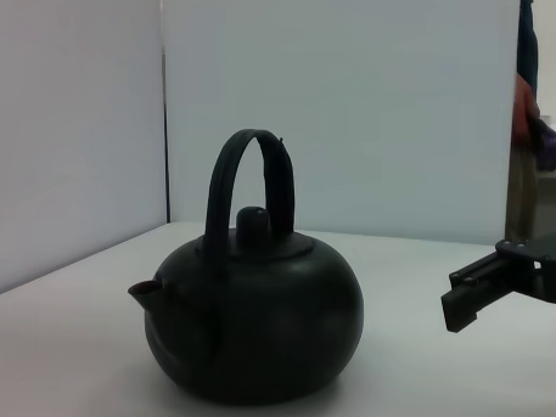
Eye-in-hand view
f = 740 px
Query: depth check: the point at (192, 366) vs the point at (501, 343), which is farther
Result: point at (501, 343)
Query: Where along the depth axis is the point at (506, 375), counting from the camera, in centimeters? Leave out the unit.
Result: 48.0
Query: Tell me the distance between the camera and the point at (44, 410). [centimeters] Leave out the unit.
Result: 44.4
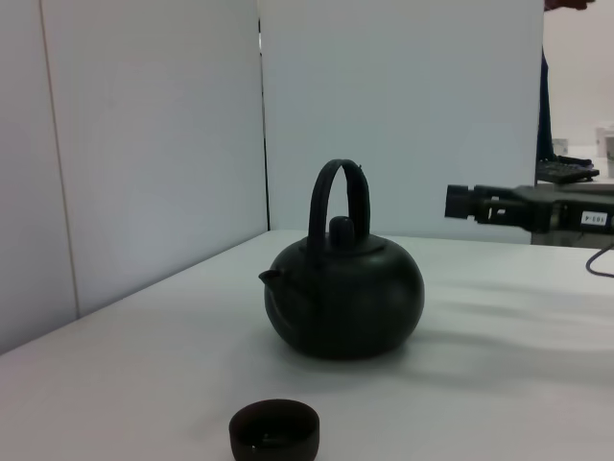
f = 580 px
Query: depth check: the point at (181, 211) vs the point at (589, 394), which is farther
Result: point at (181, 211)
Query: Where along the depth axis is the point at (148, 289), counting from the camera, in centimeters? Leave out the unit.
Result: 69.6
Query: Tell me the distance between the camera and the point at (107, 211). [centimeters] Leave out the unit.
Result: 64.3
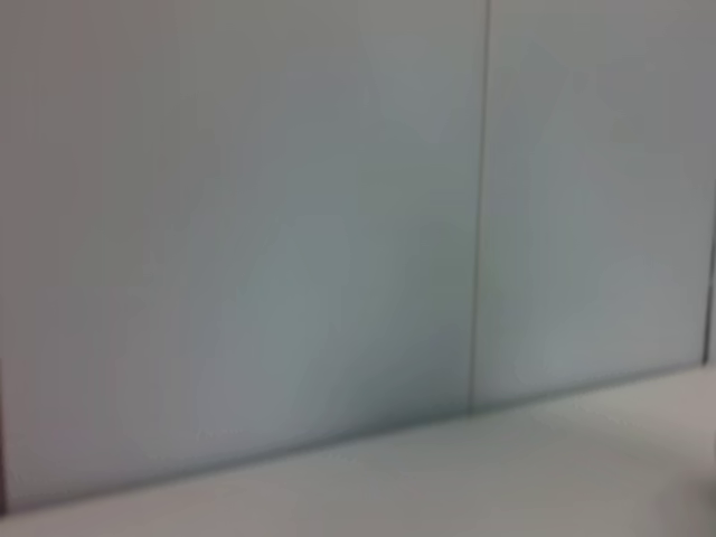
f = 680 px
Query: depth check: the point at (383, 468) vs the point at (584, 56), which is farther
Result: point at (584, 56)
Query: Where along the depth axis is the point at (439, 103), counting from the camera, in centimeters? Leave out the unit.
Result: 58.4
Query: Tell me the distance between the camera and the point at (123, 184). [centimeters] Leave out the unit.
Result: 44.2
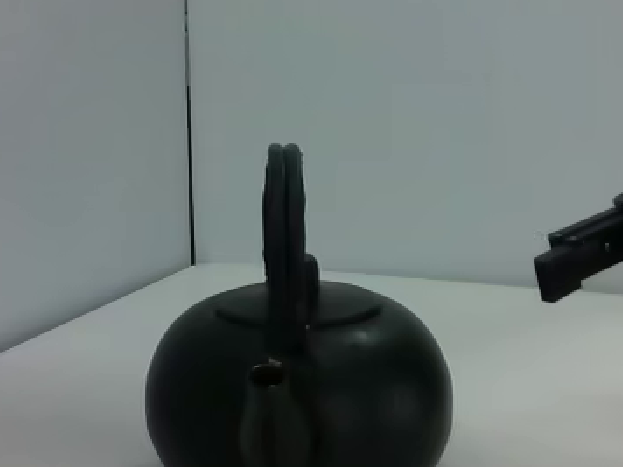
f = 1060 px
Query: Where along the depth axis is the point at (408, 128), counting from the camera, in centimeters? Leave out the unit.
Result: 89.5
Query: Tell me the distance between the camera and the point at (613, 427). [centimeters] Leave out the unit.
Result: 57.4
